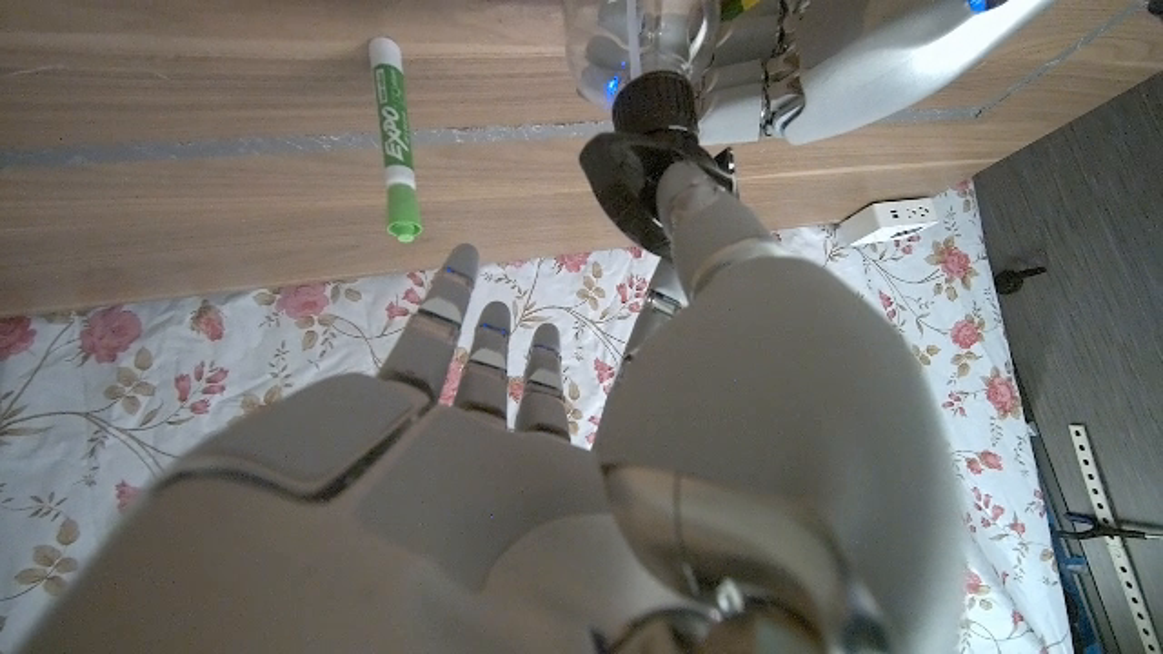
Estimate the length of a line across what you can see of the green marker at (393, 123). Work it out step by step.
True span ≈ 12.2 cm
Endpoints: (384, 38), (406, 242)
Span in pixels = √((406 - 384)² + (242 - 38)²) = 205 px
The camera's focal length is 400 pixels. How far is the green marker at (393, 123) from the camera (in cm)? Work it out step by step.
Depth = focal length × true span / span in pixels = 400 × 12.2 / 205 = 23.8 cm
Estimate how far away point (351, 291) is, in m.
0.552
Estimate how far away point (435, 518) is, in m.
0.055
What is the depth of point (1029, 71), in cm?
43.8
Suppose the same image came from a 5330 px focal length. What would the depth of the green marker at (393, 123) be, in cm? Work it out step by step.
Depth = focal length × true span / span in pixels = 5330 × 12.2 / 205 = 317.2 cm
